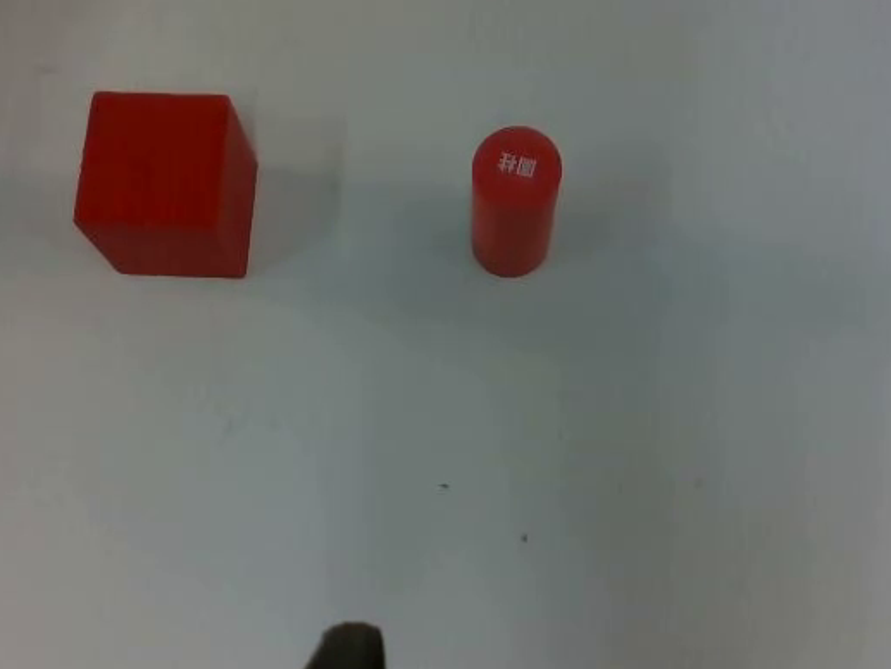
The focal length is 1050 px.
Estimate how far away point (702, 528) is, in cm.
36.4
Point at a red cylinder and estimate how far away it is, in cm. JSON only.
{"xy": [517, 164], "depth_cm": 33.6}
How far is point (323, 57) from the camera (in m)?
0.42
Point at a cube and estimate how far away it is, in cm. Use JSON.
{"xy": [164, 204], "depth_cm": 35.5}
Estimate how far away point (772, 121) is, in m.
0.41
